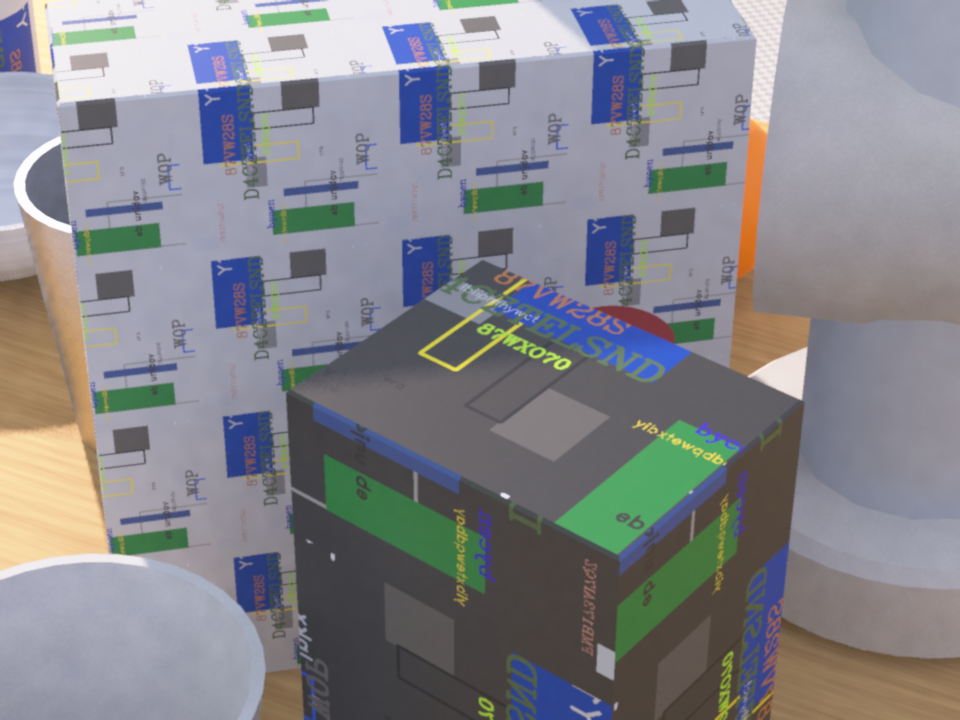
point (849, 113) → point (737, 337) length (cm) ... 22
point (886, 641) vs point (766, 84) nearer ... point (886, 641)
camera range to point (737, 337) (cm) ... 82
